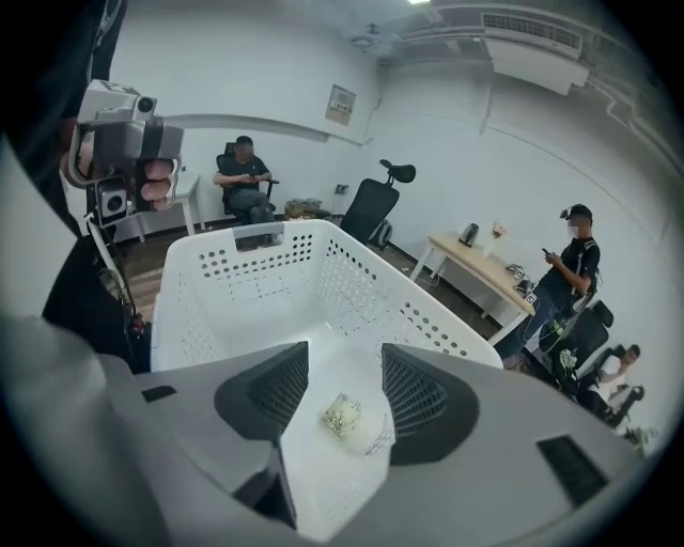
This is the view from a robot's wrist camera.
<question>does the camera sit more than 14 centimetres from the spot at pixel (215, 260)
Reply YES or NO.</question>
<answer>YES</answer>
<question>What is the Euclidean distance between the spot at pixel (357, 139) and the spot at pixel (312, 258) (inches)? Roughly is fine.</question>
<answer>125 inches</answer>
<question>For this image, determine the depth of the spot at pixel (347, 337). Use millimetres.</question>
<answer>338 millimetres</answer>
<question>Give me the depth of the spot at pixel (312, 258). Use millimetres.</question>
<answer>322 millimetres</answer>
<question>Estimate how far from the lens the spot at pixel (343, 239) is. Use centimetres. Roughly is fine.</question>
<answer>28 centimetres</answer>
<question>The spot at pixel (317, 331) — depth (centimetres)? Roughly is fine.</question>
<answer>37 centimetres</answer>
